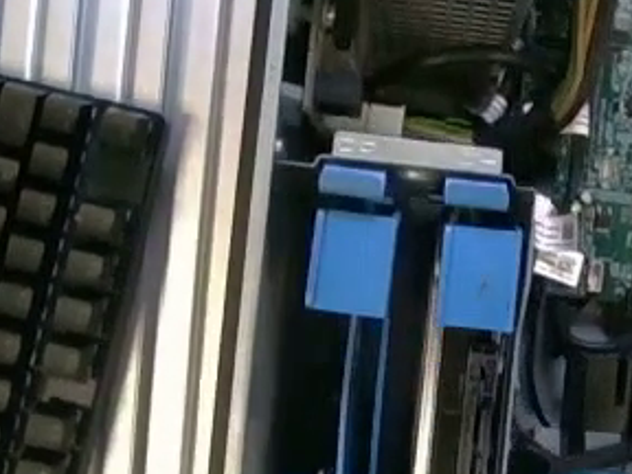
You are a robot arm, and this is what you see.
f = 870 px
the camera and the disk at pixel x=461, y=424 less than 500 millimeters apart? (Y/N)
Y
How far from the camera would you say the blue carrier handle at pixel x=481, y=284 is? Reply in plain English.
It's roughly 224 millimeters from the lens.
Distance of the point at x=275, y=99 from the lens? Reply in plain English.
The depth is 219 millimeters.
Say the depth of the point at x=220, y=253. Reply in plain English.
Estimated at 394 millimeters.
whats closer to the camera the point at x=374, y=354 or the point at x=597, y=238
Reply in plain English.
That would be the point at x=374, y=354.
